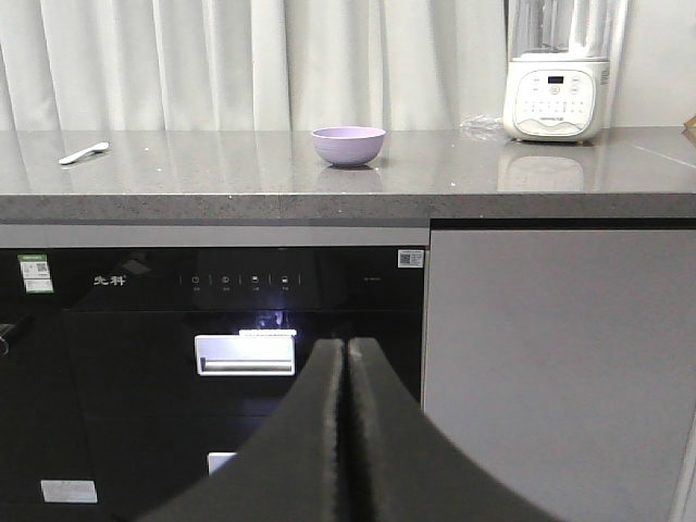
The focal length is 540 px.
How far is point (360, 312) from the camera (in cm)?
87.0
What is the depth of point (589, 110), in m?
1.08
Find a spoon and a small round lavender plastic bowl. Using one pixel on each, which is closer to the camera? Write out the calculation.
Spoon: at (92, 151), depth ≈ 108.8 cm
Small round lavender plastic bowl: at (342, 146), depth ≈ 91.2 cm
Depths: 91.2 < 108.8
Answer: small round lavender plastic bowl
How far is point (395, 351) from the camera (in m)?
0.89
